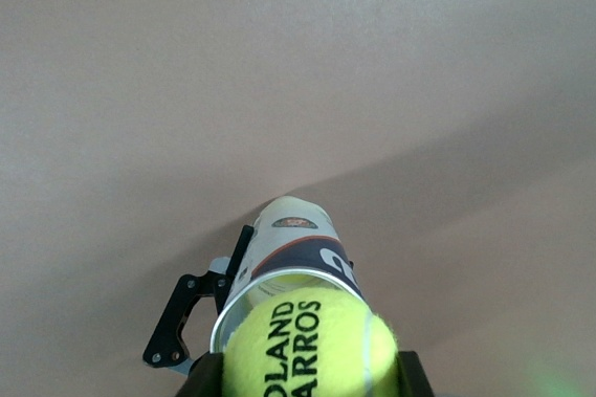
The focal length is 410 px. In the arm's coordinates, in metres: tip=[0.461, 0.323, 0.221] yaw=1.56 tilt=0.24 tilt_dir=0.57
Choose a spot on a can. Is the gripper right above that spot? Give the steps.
Can: at (294, 249)
Going straight down, the gripper lands at: (310, 367)
Gap right in the picture ~ -0.002 m
Gap up in the picture ~ 0.029 m
Picture right, in the arm's axes = (cos(yaw), sin(yaw)) = (cos(1.56), sin(1.56)) = (0.011, 1.000)
Picture up, in the arm's axes = (-sin(yaw), cos(yaw)) = (-1.000, 0.011)
Move = gap right * picture right + gap up * picture up = -0.002 * (0.011, 1.000) + 0.029 * (-1.000, 0.011) = (-0.029, -0.002) m
Target = tip + move = (0.461, 0.323) + (-0.029, -0.002) = (0.432, 0.321) m
Distance to move = sqrt((-0.029)**2 + (-0.002)**2) = 0.029 m
Lined up (within 0.02 m)? 0.029 >= 0.02, so no
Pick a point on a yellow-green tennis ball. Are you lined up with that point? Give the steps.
Yellow-green tennis ball: at (310, 374)
Going straight down, the gripper lands at: (310, 367)
Gap right in the picture ~ -0.002 m
Gap up in the picture ~ 0.020 m
Picture right, in the arm's axes = (cos(yaw), sin(yaw)) = (cos(1.56), sin(1.56)) = (0.011, 1.000)
Picture up, in the arm's axes = (-sin(yaw), cos(yaw)) = (-1.000, 0.011)
Move = gap right * picture right + gap up * picture up = -0.002 * (0.011, 1.000) + 0.020 * (-1.000, 0.011) = (-0.020, -0.002) m
Target = tip + move = (0.461, 0.323) + (-0.020, -0.002) = (0.441, 0.321) m
Distance to move = sqrt((-0.020)**2 + (-0.002)**2) = 0.02010 m
Lined up (within 0.02 m)? 0.02010 >= 0.02, so no
